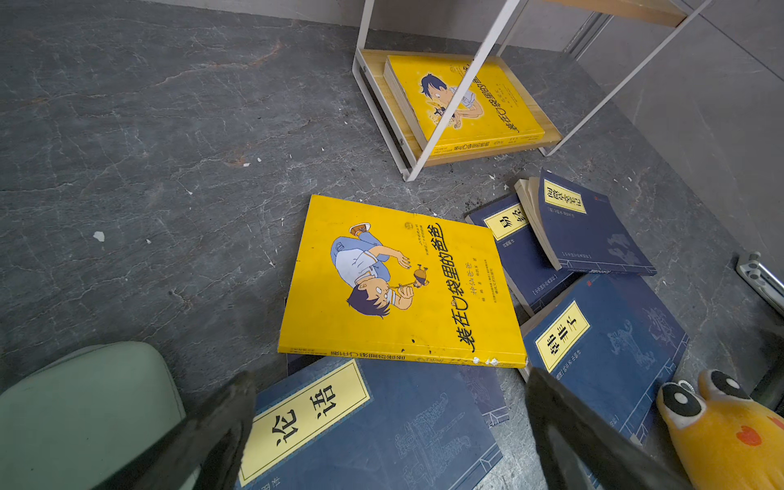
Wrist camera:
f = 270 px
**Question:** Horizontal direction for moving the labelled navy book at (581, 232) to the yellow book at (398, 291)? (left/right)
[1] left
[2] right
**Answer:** 1

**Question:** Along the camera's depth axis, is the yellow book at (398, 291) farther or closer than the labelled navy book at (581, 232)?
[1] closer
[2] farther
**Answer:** 1

